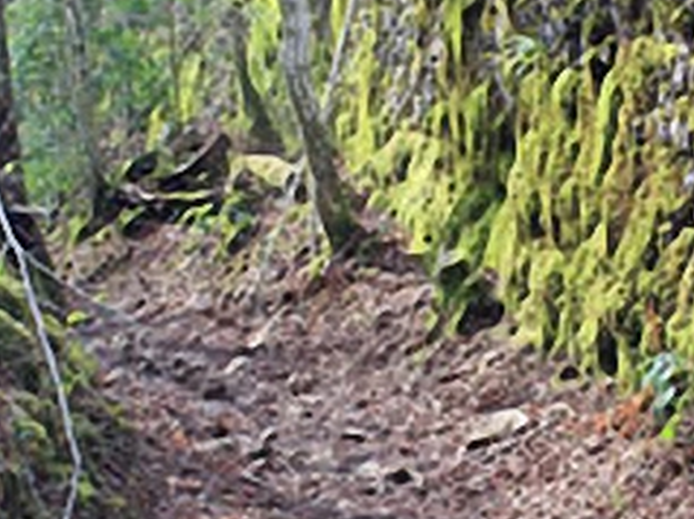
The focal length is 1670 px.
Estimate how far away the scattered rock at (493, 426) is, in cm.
808.6
